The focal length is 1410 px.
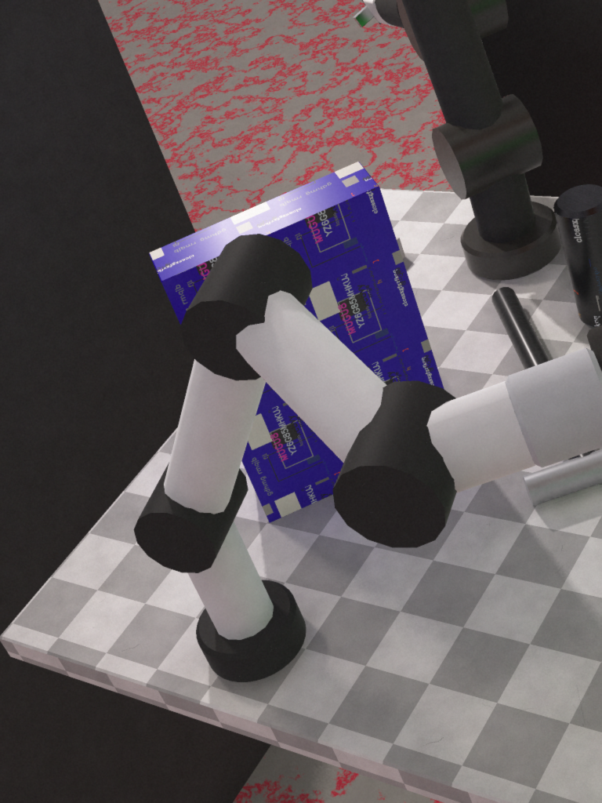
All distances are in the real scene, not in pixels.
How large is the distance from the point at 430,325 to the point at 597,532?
365 millimetres

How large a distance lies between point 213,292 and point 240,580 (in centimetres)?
30.2

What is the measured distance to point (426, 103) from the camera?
12.507ft

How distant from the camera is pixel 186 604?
123.8 centimetres

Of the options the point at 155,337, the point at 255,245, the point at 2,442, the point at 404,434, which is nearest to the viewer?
the point at 404,434

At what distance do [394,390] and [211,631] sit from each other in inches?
16.02

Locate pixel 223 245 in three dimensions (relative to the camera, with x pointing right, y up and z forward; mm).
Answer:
(-63, 126, 1140)

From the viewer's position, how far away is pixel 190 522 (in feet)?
3.395

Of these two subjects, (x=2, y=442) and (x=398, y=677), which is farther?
(x=2, y=442)

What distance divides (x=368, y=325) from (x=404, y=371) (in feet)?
0.203

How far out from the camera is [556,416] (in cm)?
77.3

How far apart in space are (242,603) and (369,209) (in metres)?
0.333

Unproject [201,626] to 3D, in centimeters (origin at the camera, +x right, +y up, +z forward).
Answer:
(-8.2, -18.5, 116.0)

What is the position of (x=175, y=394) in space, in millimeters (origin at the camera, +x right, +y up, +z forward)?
(-174, 9, 1968)

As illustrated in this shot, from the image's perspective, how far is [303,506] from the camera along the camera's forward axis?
128.8cm

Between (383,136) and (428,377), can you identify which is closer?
(428,377)

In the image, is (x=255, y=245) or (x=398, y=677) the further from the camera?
(x=398, y=677)

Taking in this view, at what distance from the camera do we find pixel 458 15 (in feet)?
4.437

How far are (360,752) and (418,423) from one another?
14.24 inches

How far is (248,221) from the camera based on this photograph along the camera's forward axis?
115.8 cm

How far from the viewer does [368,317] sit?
1.199 meters

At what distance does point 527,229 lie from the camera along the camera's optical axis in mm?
1457

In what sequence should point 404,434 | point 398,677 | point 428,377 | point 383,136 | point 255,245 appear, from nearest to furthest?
point 404,434
point 255,245
point 398,677
point 428,377
point 383,136
